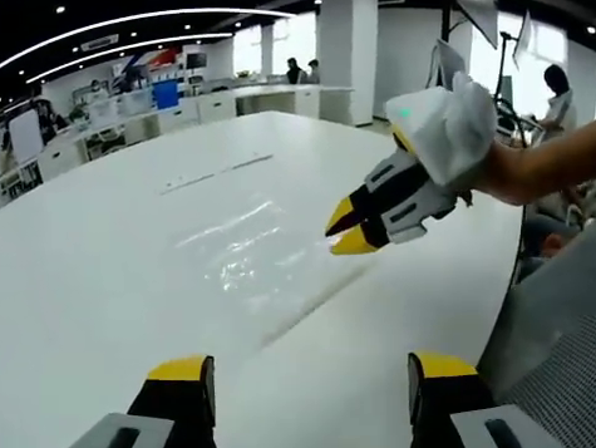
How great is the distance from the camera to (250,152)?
69.2cm

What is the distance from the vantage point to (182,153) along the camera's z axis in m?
0.723

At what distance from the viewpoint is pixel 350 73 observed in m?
3.816

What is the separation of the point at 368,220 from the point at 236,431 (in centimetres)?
21.9

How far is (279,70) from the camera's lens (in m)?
5.615

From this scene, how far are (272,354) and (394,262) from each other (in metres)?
0.193

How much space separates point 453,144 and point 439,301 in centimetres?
19.1

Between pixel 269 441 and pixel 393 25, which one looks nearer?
pixel 269 441

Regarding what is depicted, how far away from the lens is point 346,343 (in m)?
0.228

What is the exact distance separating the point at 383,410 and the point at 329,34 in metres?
4.946

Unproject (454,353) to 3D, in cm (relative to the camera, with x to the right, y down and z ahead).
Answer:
(15.4, 12.6, 20.5)

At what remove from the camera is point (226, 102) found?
240.0 cm

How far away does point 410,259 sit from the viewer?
32.8 centimetres

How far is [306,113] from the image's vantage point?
3.268 meters

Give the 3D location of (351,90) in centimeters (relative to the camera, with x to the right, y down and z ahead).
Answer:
(87.6, -222.4, 398.4)

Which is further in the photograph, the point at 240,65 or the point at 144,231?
the point at 240,65

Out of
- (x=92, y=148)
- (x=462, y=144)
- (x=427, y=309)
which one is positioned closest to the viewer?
(x=462, y=144)

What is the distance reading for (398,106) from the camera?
0.166m

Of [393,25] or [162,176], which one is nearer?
[162,176]

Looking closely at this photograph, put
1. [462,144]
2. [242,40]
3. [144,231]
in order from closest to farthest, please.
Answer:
[462,144] < [144,231] < [242,40]

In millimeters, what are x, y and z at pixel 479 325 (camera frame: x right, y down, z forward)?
(201, 111, 229)

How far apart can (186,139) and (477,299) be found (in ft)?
3.103

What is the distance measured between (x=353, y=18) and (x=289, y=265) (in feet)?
14.981
